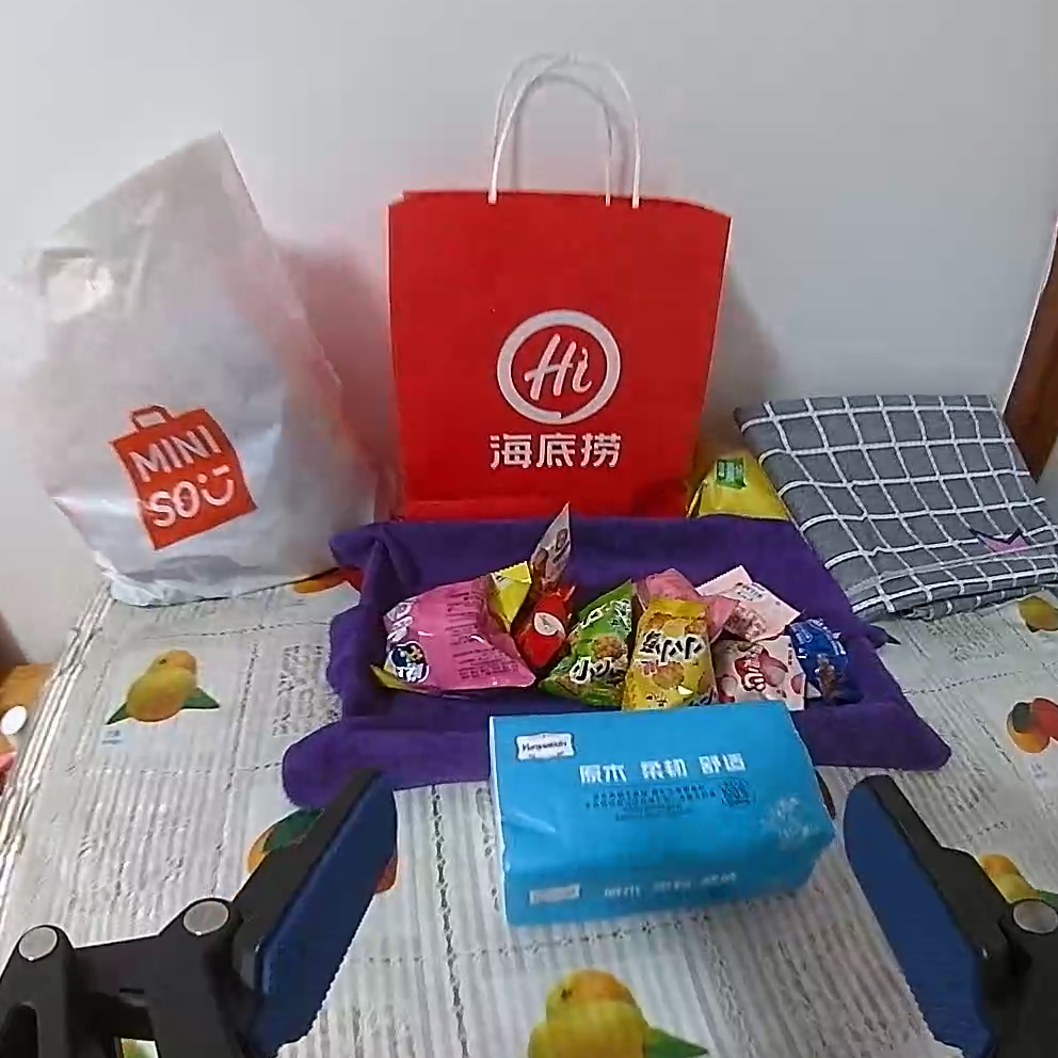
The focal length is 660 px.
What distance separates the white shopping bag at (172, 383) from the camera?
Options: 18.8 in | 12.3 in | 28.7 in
12.3 in
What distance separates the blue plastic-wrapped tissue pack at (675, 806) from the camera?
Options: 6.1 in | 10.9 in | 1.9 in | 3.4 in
10.9 in
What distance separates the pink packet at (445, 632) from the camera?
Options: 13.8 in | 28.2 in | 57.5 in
13.8 in
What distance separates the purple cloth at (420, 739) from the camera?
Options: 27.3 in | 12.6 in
12.6 in
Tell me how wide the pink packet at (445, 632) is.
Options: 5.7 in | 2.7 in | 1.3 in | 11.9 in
2.7 in
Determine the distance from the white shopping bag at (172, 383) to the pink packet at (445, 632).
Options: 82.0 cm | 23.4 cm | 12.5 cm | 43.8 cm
23.4 cm
